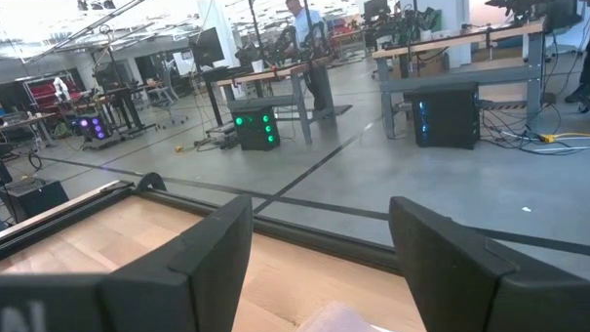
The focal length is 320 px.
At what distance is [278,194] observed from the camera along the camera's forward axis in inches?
96.66

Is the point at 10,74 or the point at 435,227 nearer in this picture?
the point at 435,227

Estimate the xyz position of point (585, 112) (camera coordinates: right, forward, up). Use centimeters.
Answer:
(237.2, 253.8, 43.3)

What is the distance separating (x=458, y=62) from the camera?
3.605 meters

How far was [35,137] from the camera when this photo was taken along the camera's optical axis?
464.5 centimetres

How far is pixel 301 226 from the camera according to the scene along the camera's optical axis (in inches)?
17.05

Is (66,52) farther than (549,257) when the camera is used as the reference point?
Yes

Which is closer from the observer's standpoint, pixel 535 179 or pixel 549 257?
pixel 549 257

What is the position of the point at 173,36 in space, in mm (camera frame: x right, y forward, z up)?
(-1843, 4699, 1956)

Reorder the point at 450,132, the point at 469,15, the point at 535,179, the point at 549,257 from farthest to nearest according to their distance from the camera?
the point at 469,15 → the point at 450,132 → the point at 535,179 → the point at 549,257

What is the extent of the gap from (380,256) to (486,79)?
2621 millimetres

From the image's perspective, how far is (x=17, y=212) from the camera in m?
1.940

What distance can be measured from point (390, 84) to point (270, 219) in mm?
2742

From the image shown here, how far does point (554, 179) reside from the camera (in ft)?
6.054

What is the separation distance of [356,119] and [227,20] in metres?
1.906

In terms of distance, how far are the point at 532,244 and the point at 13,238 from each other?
1845 mm

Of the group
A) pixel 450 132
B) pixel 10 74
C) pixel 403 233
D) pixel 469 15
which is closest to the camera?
pixel 403 233

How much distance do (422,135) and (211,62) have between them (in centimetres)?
236.5

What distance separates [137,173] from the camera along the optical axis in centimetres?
364.5

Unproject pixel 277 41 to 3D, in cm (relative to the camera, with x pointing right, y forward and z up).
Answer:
(-18.9, 337.6, 134.6)

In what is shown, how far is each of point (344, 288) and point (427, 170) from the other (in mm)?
2187

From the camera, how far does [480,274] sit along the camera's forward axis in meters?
0.062

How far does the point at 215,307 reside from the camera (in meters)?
0.074
